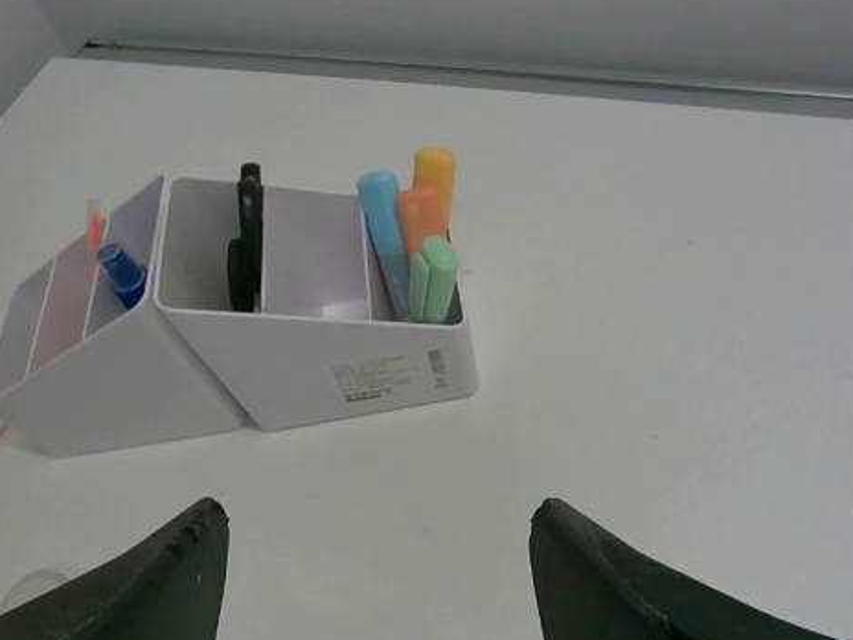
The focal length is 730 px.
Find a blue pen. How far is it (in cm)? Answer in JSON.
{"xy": [375, 186], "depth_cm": 39.6}
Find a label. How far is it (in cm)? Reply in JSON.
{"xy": [392, 376], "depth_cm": 41.2}
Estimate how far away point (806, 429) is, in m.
0.386
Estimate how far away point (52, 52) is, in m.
0.844
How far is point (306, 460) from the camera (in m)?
0.443
